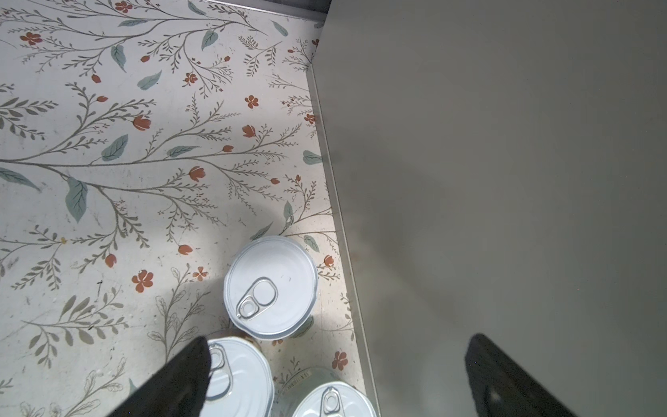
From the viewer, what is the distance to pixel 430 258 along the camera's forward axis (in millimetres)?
183

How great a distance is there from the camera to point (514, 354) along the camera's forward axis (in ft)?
0.440

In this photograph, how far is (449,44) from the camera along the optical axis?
0.147 meters

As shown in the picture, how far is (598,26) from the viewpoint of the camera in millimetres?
89

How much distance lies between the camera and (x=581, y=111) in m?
0.097

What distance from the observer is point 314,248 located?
305 mm

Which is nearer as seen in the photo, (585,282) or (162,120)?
(585,282)

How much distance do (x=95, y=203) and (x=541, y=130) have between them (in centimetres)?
33.4

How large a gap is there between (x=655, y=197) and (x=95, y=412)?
1.124ft

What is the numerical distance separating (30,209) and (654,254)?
389 millimetres

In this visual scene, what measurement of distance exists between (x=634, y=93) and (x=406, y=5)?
14.0 cm

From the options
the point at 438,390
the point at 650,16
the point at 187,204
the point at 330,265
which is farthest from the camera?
the point at 330,265

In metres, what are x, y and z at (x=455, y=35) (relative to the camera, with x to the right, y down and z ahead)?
(0.067, -0.089, 0.143)

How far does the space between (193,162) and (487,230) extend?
27.8 cm

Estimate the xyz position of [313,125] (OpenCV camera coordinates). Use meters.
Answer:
(-0.026, -0.103, 0.352)

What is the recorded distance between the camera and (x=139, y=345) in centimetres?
23.1

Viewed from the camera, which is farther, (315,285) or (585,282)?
(315,285)

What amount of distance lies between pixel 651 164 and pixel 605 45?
0.040 m

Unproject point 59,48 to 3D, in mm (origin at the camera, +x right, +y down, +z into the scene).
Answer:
(-281, -154, 274)

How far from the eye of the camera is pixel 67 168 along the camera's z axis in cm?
24.9

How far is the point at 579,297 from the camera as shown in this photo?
4.16 inches

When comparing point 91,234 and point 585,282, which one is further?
point 91,234

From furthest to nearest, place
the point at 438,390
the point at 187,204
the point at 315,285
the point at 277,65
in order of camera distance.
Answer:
the point at 277,65
the point at 187,204
the point at 315,285
the point at 438,390
